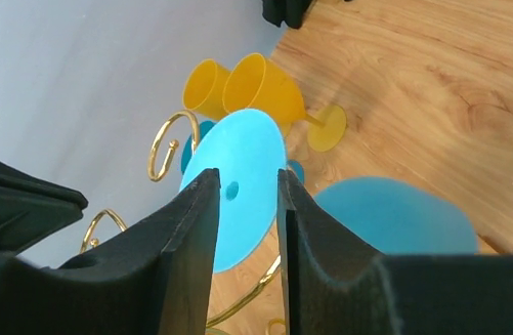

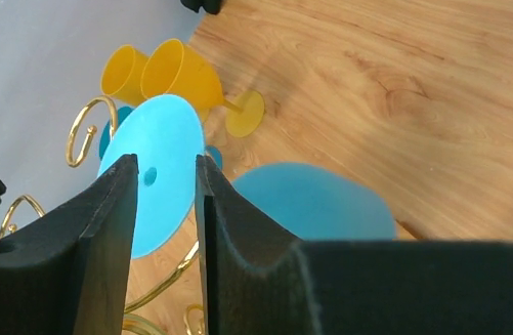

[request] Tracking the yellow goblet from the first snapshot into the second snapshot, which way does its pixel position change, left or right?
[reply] left
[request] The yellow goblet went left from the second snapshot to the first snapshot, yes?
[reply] no
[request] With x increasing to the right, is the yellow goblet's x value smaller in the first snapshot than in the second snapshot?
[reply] no
